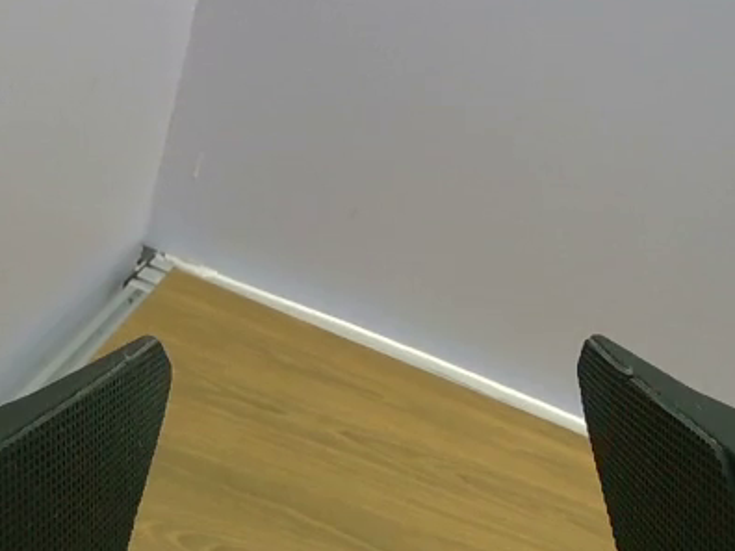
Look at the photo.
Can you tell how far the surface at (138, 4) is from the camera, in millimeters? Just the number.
588

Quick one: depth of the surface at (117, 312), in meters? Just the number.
0.73

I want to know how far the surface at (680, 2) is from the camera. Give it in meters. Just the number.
0.63

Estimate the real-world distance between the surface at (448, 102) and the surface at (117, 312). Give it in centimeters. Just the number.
39

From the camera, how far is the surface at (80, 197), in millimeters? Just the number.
629

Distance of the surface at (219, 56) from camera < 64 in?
Yes

